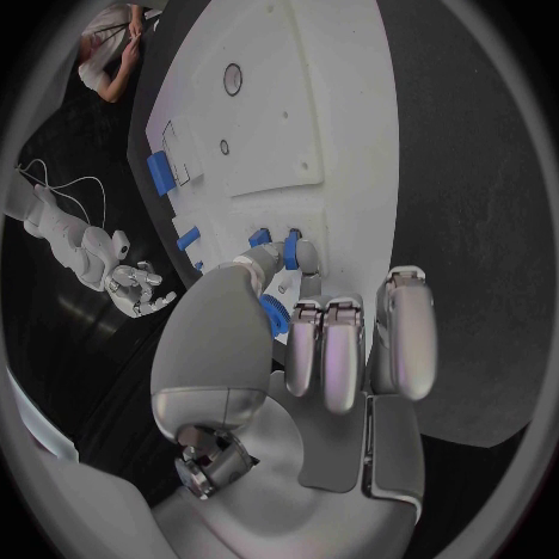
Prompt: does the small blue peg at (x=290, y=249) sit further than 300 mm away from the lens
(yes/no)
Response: no

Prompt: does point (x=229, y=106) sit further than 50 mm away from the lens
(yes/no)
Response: yes

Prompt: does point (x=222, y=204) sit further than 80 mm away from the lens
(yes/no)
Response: yes

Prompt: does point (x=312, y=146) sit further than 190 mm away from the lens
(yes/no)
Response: no

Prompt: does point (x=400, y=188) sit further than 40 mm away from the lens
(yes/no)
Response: yes

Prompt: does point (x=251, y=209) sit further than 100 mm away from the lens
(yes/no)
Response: yes

